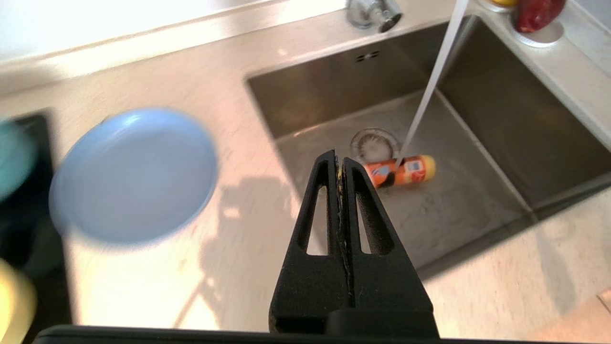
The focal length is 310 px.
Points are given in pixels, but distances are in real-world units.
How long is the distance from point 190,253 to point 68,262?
0.446 feet

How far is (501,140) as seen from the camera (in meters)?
0.694

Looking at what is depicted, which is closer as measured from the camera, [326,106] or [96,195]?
[96,195]

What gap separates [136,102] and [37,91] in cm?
15.2

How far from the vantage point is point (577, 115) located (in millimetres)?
538

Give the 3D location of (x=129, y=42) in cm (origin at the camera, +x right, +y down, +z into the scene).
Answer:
(-28.2, -21.3, 49.1)

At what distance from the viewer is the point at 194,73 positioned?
509mm

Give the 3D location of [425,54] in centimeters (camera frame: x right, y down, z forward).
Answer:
(26.6, -27.5, 69.9)

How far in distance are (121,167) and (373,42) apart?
0.480 meters

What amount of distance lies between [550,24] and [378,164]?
41.0 cm

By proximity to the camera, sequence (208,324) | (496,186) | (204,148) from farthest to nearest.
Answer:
1. (496,186)
2. (204,148)
3. (208,324)

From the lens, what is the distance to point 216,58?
0.530 meters

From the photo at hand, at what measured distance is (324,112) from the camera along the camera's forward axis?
712 mm

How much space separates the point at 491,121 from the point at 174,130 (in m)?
0.657

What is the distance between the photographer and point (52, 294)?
1.122ft

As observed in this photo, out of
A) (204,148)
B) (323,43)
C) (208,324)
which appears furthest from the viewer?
(323,43)

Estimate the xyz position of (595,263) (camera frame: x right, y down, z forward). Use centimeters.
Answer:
(38.3, 11.5, 41.4)

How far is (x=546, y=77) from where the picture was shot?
56.4cm

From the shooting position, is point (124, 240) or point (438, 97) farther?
point (438, 97)

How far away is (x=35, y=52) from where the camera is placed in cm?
45.7

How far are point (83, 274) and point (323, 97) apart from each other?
512mm

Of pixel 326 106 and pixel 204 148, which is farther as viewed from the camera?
pixel 326 106

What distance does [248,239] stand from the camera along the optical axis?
38.9 cm
